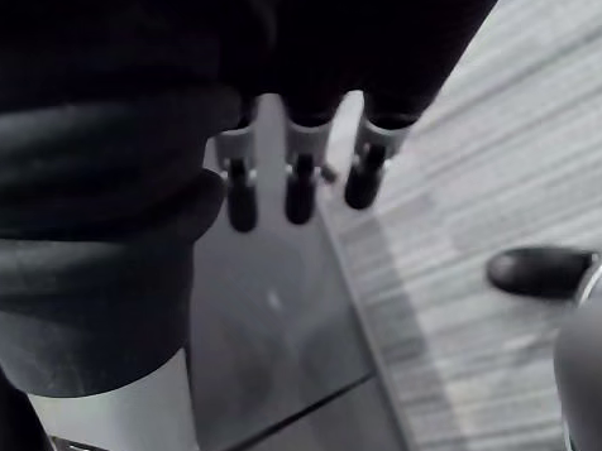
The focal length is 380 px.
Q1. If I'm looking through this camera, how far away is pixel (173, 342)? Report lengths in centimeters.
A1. 6.9 centimetres.

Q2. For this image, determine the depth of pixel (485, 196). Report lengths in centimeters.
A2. 60.4 centimetres.

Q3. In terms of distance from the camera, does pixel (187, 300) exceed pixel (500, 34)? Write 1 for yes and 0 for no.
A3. 0

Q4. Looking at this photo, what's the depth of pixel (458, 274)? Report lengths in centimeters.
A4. 60.4 centimetres.

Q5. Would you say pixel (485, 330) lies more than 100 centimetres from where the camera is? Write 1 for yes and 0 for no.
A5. 0

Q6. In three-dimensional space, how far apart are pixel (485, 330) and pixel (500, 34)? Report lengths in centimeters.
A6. 45.7 centimetres.

